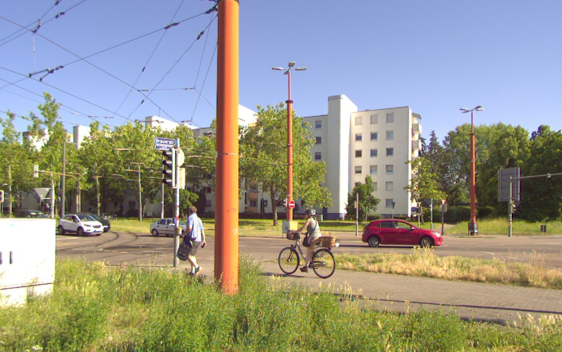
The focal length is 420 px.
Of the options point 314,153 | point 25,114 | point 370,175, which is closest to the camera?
point 25,114

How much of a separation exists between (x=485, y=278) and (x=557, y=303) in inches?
116

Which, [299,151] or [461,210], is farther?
[461,210]

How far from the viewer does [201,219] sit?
419 inches

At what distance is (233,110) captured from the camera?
7.92 meters

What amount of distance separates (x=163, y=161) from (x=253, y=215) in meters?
64.4

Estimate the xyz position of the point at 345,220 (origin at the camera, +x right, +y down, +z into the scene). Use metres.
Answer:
(9.43, 6.32, 62.65)

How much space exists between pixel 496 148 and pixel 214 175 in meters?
84.2

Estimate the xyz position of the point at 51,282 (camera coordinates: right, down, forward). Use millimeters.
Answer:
(-4812, 2134, 8295)

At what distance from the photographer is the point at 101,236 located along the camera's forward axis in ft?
91.3

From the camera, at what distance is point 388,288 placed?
8657 millimetres

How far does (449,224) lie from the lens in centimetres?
5465

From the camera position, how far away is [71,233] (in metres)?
29.7

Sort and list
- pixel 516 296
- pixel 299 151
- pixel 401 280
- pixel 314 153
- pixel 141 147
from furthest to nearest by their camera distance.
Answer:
pixel 314 153 > pixel 299 151 > pixel 141 147 > pixel 401 280 > pixel 516 296

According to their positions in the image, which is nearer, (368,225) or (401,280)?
(401,280)

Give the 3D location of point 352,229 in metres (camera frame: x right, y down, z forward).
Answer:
(3.80, 2.78, 22.75)

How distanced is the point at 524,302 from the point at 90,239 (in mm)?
23165

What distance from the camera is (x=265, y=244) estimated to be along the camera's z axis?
21580 millimetres

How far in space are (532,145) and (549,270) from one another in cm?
6409

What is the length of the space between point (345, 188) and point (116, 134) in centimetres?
3931

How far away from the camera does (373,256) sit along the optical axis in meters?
12.6

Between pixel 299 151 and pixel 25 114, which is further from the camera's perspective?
pixel 299 151

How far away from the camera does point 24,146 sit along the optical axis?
41.6m
